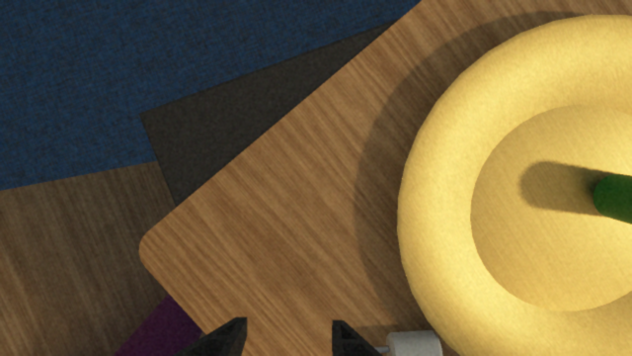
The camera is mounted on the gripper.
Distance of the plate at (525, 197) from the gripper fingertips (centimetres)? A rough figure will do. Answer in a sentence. The separation between the fingertips and the plate at (525, 197) measures 18 centimeters.
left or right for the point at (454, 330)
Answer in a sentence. Relative to the gripper, the point at (454, 330) is on the right.
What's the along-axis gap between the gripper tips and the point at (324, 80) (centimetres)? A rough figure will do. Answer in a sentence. In the gripper's forward direction, the gap from the tips to the point at (324, 80) measures 12 centimeters.
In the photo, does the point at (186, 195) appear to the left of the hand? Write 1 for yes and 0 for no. 1
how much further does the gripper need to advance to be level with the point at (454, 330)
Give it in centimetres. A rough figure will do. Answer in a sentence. Along the tool axis, the point at (454, 330) sits beyond the tool tip by 10 centimeters.
